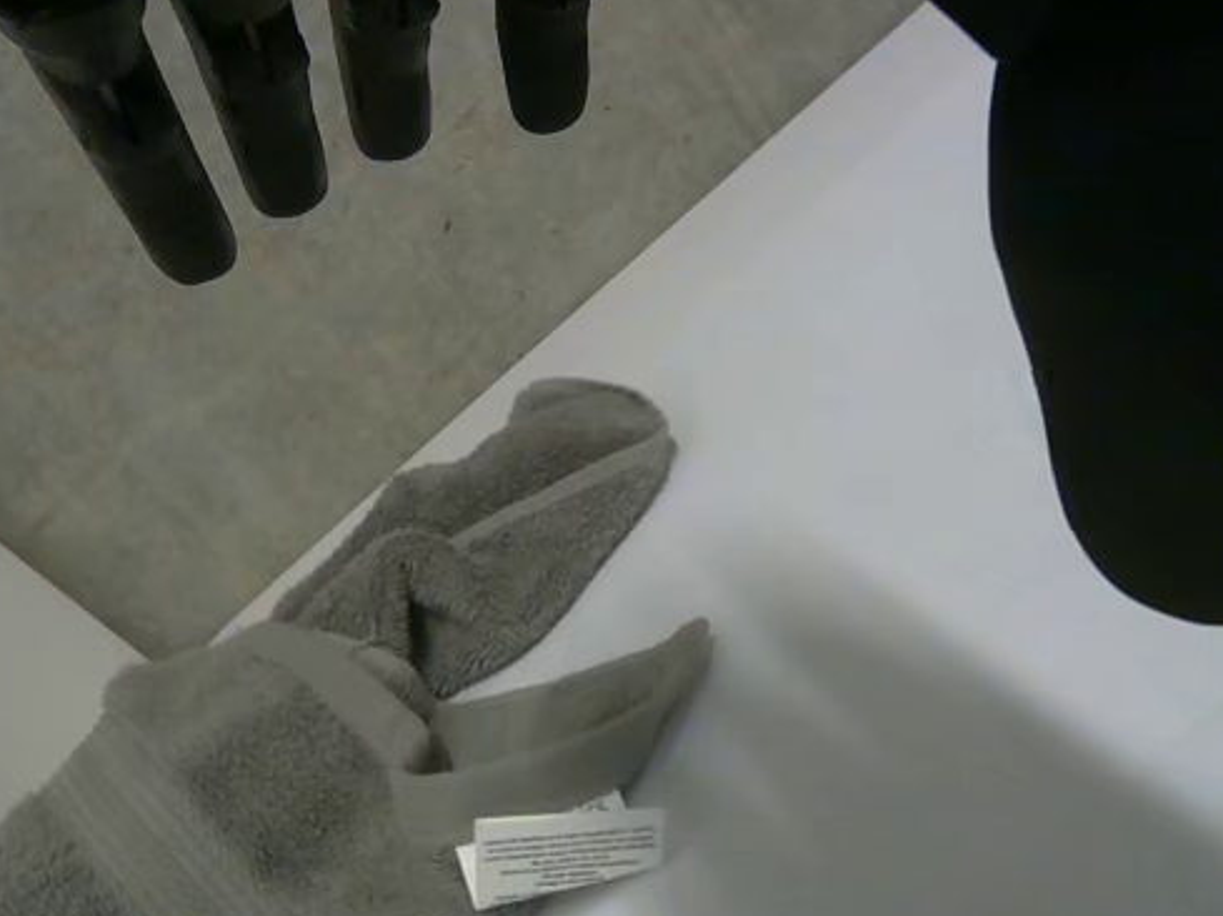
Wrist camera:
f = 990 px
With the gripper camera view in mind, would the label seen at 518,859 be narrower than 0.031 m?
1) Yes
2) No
1) Yes
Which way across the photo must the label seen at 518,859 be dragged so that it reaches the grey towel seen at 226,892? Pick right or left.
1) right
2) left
2) left
